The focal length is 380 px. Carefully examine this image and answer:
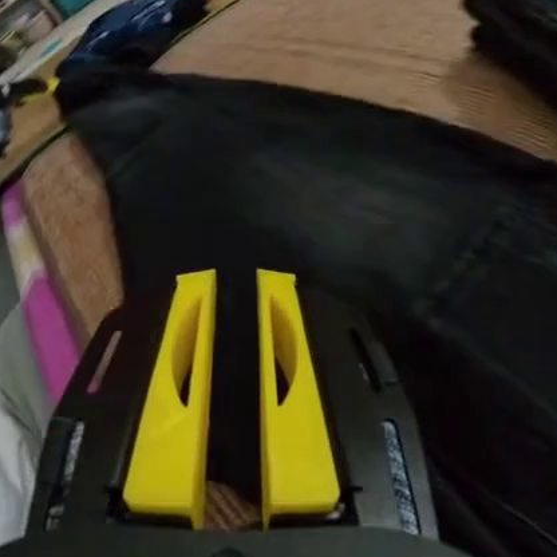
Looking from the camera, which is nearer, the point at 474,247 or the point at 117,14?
the point at 474,247

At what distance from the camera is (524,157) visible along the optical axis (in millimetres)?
274

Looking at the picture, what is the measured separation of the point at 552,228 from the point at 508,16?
0.251 metres

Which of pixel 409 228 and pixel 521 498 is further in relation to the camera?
pixel 409 228

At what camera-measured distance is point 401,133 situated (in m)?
0.335

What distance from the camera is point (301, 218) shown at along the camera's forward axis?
0.311m

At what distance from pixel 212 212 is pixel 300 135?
125 mm

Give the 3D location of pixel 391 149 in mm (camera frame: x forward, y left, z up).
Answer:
(328, -105, 117)

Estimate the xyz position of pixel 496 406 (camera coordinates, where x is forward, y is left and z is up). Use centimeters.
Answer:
(19.1, -12.5, -7.2)

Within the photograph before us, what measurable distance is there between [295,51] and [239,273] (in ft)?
1.287

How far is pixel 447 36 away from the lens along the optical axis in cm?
41.6

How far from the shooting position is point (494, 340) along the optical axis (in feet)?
0.691

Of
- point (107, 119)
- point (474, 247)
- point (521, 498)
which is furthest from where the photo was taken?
point (107, 119)

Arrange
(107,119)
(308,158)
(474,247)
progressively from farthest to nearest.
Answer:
1. (107,119)
2. (308,158)
3. (474,247)

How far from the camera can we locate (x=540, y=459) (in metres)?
0.166

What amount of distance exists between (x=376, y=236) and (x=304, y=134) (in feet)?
0.523

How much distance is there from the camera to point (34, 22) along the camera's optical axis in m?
1.925

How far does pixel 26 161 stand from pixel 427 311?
0.757 m

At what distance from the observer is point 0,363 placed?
0.522 metres

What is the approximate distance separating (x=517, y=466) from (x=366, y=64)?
449mm

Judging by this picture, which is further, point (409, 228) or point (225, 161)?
point (225, 161)

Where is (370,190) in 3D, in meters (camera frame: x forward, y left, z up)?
(0.310, -0.078, 0.073)

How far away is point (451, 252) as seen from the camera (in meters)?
0.254
